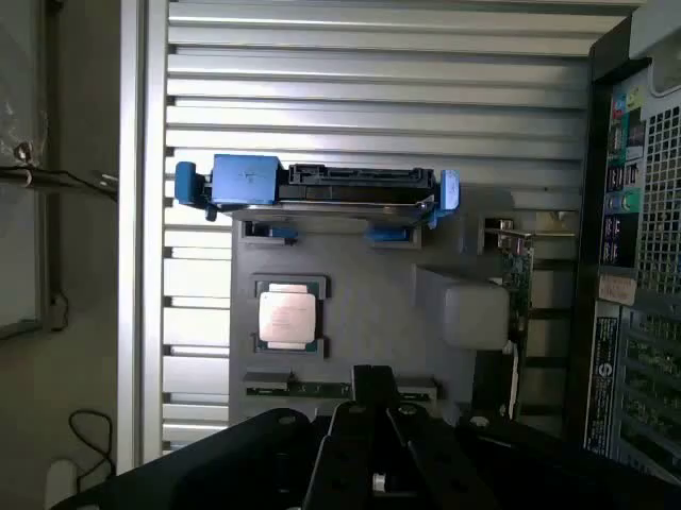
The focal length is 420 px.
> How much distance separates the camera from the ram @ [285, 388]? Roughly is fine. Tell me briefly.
Its depth is about 307 mm.
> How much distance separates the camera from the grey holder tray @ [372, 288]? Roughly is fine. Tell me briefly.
Its depth is about 325 mm.
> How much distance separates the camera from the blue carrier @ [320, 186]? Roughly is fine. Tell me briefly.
Its depth is about 176 mm.
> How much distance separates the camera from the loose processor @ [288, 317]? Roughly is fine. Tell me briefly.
Its depth is about 313 mm.
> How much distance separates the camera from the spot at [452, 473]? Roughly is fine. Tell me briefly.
Its depth is about 78 mm.
